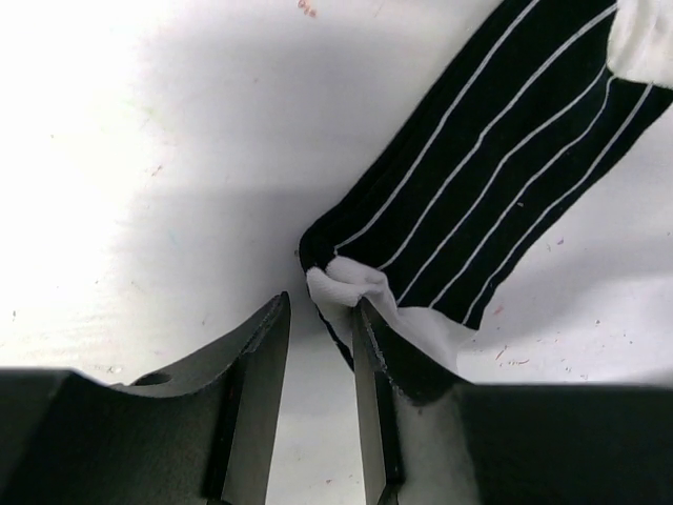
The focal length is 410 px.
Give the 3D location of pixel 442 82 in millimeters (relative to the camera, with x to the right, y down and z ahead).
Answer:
(36, -58, 137)

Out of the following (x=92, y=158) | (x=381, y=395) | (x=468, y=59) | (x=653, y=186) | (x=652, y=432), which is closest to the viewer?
(x=652, y=432)

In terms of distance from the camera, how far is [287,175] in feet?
0.440

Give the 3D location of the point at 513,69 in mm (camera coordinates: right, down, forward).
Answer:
(61, -63, 139)

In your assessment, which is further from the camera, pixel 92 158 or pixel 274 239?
pixel 274 239

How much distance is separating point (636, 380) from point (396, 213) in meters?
0.223

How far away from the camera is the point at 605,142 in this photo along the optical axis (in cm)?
16.4

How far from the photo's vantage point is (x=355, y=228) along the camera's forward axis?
0.145 meters

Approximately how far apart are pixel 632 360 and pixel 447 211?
0.185 metres

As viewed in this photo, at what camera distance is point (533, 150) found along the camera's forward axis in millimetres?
154

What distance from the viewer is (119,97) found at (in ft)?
0.363

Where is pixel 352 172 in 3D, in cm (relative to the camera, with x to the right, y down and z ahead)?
(0.6, -2.8, 14.1)

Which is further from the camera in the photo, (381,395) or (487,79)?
(487,79)

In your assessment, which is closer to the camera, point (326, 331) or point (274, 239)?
point (274, 239)

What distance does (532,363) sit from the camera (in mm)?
217

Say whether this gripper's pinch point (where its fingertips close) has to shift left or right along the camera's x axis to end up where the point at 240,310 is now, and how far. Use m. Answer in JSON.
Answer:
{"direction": "left", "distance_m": 0.028}

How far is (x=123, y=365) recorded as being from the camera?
0.143 meters

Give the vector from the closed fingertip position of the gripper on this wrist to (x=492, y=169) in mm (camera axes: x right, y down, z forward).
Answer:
(64, -49, 3)

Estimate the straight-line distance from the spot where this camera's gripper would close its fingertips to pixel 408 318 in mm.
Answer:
38

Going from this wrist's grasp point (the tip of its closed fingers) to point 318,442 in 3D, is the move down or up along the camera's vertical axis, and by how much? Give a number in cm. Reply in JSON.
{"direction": "down", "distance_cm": 6.9}

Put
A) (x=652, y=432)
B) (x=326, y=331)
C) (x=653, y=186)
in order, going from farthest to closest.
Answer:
(x=653, y=186) > (x=326, y=331) > (x=652, y=432)

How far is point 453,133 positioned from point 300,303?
0.271 ft

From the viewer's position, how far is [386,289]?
152mm

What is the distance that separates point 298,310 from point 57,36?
10.9cm

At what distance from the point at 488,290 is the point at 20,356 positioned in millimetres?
176

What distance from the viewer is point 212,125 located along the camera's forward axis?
0.121 m

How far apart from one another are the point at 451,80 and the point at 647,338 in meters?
0.210
